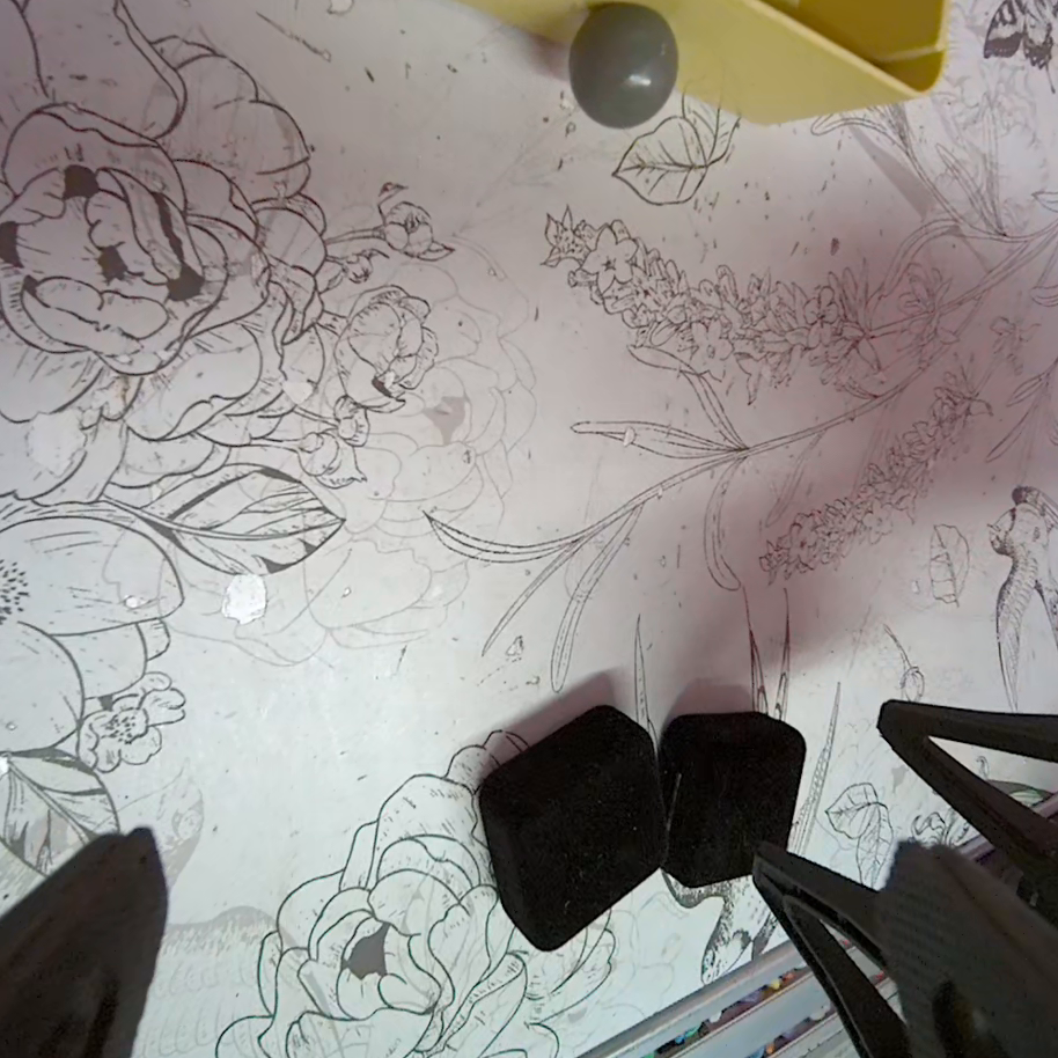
### Is the grey knob more than 6 cm in width?
No.

### What's the distance from my viewpoint to the grey knob?
About 19.3 cm.

